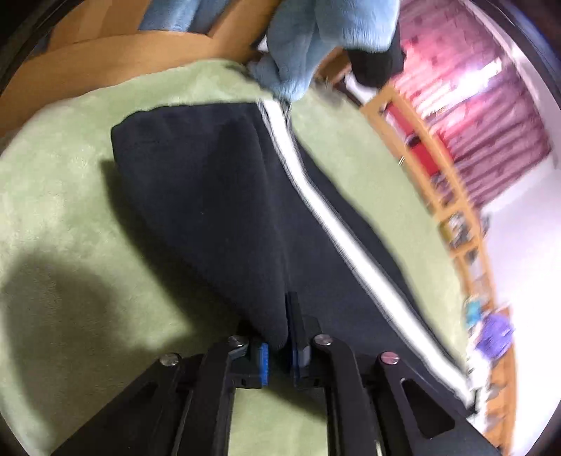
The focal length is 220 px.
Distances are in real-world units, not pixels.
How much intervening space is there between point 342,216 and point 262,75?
29.9 cm

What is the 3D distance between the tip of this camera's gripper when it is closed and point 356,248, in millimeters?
156

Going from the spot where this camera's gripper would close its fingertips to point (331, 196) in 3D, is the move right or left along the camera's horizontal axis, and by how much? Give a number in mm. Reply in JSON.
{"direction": "right", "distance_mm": 67}

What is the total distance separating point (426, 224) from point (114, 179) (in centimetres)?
98.1

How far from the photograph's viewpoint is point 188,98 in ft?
0.638

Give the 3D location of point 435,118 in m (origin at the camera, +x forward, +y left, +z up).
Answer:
(1.432, -1.545, 1.241)

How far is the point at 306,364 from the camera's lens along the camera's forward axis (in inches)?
2.74

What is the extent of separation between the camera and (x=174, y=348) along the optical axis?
9.6 cm

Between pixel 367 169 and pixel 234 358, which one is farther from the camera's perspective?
pixel 367 169

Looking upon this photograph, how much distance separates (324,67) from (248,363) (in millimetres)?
961

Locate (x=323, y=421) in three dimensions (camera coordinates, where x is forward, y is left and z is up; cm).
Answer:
(13.4, -3.8, -15.0)

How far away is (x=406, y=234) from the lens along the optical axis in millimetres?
498

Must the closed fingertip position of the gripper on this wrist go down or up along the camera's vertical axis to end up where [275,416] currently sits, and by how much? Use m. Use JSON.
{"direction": "down", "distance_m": 0.087}

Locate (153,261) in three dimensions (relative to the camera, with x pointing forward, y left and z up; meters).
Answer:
(0.108, 0.071, -0.010)

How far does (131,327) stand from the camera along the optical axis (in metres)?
0.085

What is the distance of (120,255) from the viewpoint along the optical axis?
95 millimetres

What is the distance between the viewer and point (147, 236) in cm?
11.0

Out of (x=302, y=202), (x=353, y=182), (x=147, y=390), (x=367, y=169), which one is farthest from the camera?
(x=367, y=169)

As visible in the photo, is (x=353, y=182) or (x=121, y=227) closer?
(x=121, y=227)

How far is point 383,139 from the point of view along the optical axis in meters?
0.826

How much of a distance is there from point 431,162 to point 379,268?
2075mm

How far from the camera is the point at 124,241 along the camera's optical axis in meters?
0.099

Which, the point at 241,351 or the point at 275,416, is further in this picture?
the point at 275,416

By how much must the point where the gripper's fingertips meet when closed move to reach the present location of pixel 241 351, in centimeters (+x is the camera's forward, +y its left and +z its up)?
(-5.5, 1.4, -0.7)

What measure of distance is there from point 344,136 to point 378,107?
1.550ft

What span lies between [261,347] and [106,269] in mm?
89

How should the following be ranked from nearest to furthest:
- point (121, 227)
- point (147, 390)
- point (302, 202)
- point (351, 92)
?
point (147, 390) → point (121, 227) → point (302, 202) → point (351, 92)
